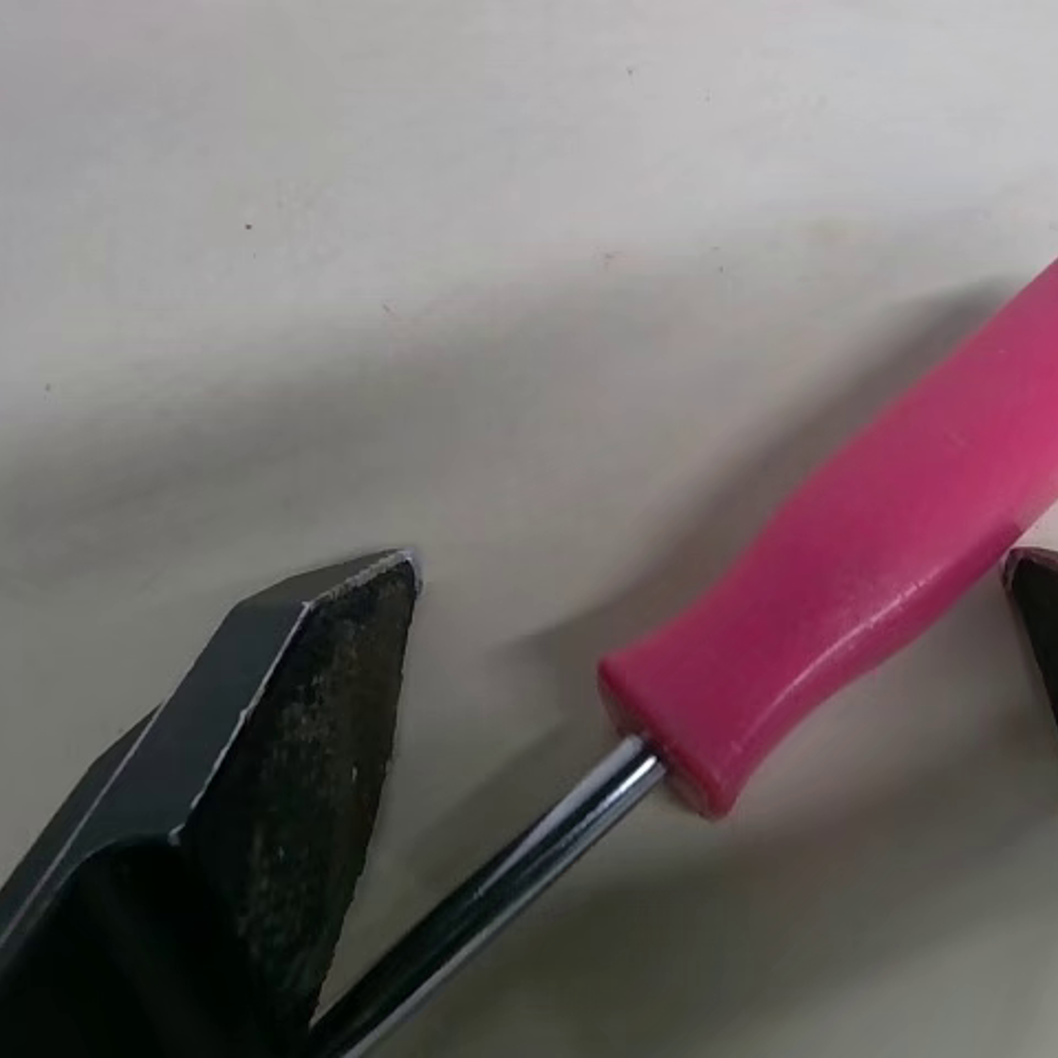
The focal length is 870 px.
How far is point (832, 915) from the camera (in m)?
0.088
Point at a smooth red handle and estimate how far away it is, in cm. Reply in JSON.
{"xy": [942, 483], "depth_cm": 9.0}
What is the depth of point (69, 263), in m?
0.117
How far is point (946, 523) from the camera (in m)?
0.089
